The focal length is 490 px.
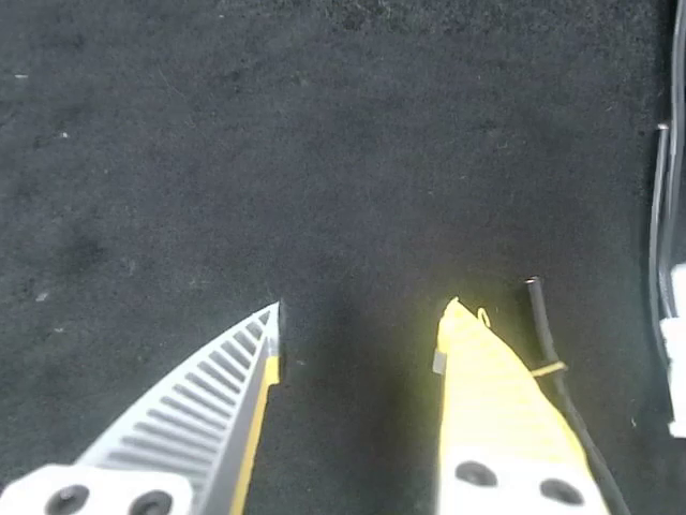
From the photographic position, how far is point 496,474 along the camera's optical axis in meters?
0.07

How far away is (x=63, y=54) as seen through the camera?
13.6 centimetres

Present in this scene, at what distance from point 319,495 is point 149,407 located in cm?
8.4

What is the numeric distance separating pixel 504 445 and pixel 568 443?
0.037ft

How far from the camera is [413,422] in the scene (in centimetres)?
15.4

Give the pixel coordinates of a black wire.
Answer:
(542, 323)

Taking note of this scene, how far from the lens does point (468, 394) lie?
93 mm

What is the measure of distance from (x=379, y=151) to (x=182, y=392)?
0.09 m

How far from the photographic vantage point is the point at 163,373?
5.65 inches

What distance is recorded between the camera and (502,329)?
6.16 inches

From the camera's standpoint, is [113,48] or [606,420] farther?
[606,420]

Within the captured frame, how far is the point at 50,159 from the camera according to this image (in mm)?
137

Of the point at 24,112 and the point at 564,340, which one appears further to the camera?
the point at 564,340

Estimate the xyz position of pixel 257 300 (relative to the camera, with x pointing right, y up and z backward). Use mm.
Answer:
(-22, -15, -146)

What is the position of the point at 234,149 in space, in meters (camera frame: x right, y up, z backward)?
(-0.028, 0.029, -0.142)

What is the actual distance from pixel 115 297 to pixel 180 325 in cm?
2.0

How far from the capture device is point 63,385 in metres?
0.14

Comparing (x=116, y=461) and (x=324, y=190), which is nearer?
(x=116, y=461)
